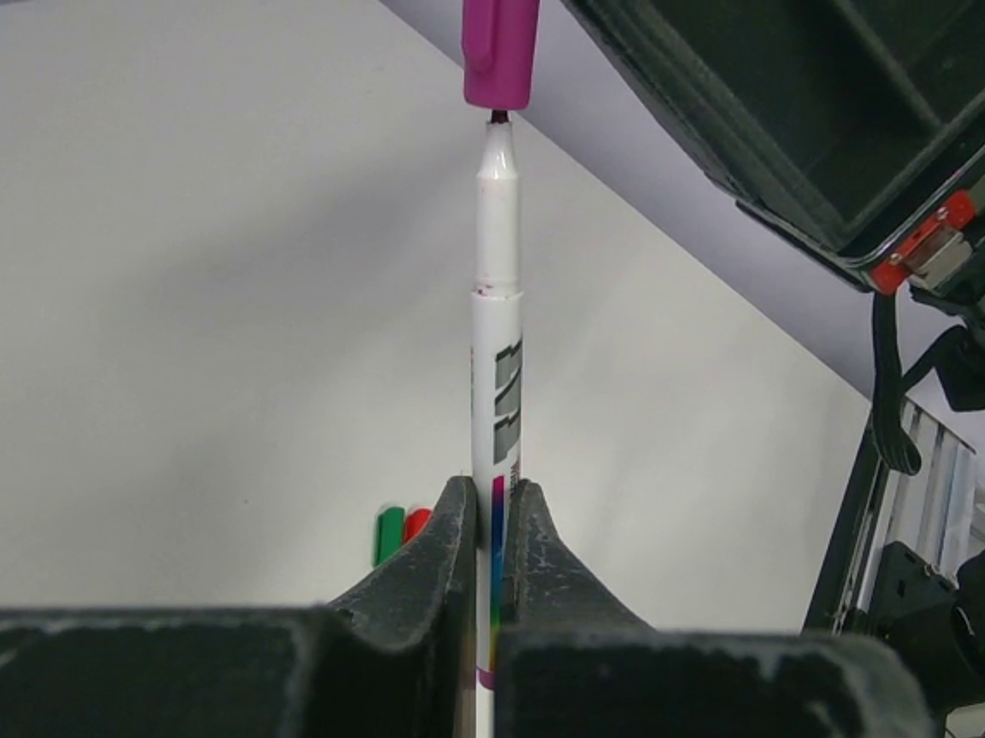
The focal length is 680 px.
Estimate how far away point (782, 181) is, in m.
0.112
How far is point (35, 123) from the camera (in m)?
0.423
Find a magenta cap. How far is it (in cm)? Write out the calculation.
Position in the image: (499, 26)
Edges: (464, 55), (532, 55)
Size in the image = 532 − 464 = 68 px
Real size ≈ 1.1 cm
Depth = focal length × real size ÷ size in the image = 680 × 1.1 ÷ 68 = 11.0 cm
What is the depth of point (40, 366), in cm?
34.5
